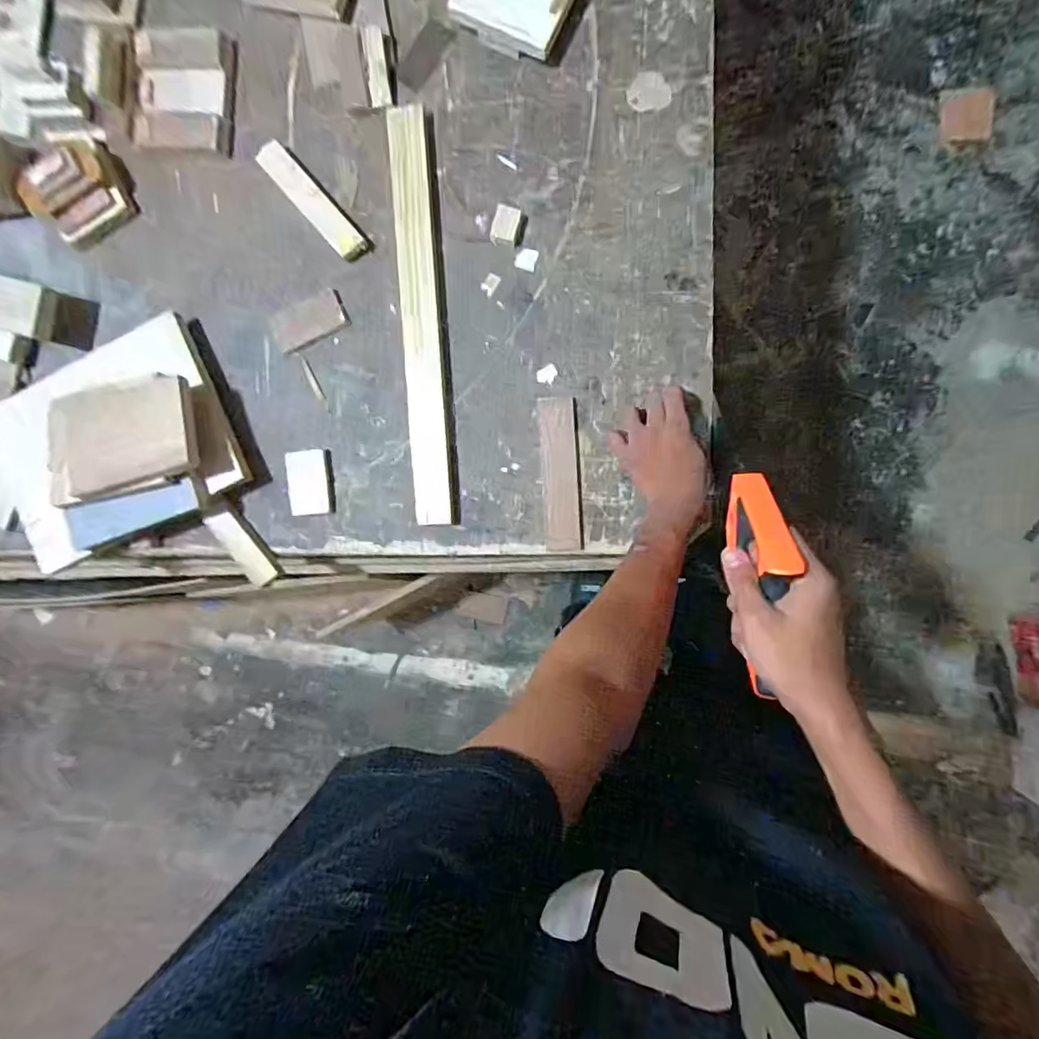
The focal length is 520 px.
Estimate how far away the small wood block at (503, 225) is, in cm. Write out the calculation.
Endpoints: (510, 205), (502, 245)
True size ≈ 4.6 cm
Size in the image = √((510 − 502)² + (245 − 205)²) = 41 px
Depth = focal length × true size / size in the image = 520 × 4.6 / 41 = 58.3 cm
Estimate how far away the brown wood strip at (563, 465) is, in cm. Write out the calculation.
Endpoints: (555, 397), (566, 551)
True size ≈ 18.0 cm
Size in the image = √((566 − 555)² + (551 − 397)²) = 154 px
Depth = focal length × true size / size in the image = 520 × 18.0 / 154 = 60.8 cm
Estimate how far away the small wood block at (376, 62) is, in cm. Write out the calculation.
Endpoints: (371, 25), (384, 108)
True size ≈ 9.3 cm
Size in the image = √((384 − 371)² + (108 − 25)²) = 84 px
Depth = focal length × true size / size in the image = 520 × 9.3 / 84 = 57.6 cm
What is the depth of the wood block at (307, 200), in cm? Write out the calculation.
Endpoints: (262, 145), (362, 257)
True size ≈ 17.3 cm
Size in the image = √((362 − 262)² + (257 − 145)²) = 150 px
Depth = focal length × true size / size in the image = 520 × 17.3 / 150 = 60.0 cm
